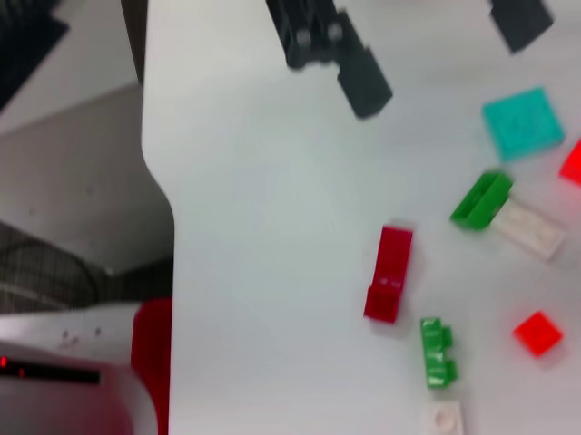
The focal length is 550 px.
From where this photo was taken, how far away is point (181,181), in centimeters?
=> approx. 32.9 cm
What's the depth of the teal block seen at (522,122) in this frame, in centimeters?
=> approx. 28.1 cm
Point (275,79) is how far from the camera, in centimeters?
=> approx. 33.7 cm
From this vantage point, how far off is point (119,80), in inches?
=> approx. 24.9 in
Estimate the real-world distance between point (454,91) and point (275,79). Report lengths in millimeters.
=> approx. 106 mm
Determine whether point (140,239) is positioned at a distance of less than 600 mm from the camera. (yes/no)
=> no
